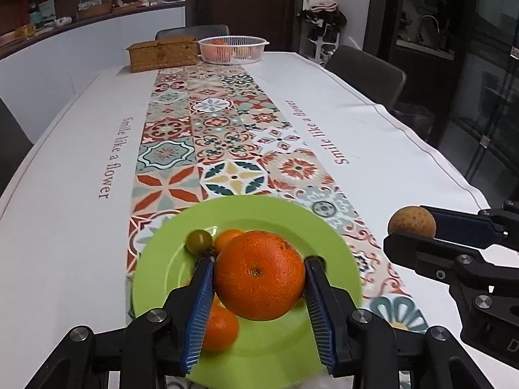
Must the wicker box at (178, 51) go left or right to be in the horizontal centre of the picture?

Right

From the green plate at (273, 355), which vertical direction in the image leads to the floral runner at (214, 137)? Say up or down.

Up

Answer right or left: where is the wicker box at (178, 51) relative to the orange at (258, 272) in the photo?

Left

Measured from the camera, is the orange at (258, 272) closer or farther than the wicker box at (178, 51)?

Closer

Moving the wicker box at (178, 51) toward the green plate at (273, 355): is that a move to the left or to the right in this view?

Right

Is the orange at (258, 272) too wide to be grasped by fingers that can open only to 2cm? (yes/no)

Yes

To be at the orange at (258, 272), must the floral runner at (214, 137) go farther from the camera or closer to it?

Closer

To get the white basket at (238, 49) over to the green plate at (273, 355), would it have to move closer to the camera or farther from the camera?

Closer

